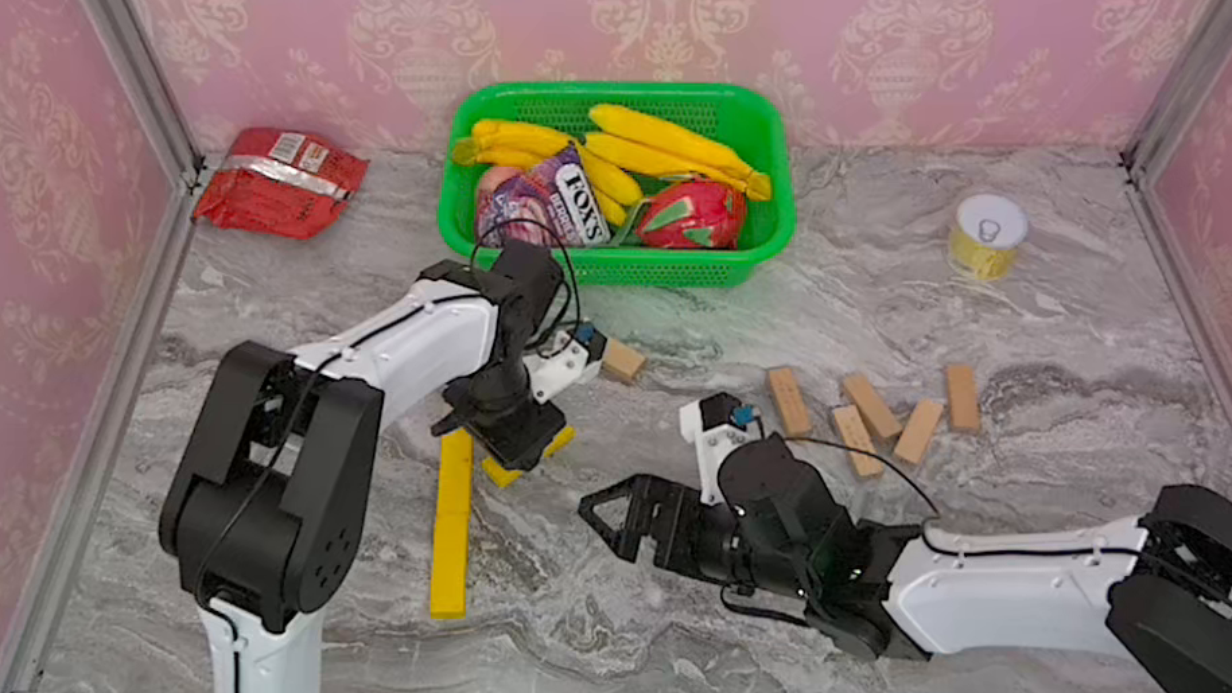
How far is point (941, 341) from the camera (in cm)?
106.7
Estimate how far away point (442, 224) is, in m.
1.05
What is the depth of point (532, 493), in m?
0.95
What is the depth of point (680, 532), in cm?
76.6
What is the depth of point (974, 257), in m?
1.09
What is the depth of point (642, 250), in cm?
109.7
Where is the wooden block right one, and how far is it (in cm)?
(791, 403), 100.1 cm
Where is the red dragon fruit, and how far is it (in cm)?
(699, 211), 105.8 cm
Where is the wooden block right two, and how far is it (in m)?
(878, 419), 0.991 m
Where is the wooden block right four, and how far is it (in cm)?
(963, 378), 103.1 cm
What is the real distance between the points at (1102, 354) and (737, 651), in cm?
51.2
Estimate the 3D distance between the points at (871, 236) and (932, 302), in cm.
10.9
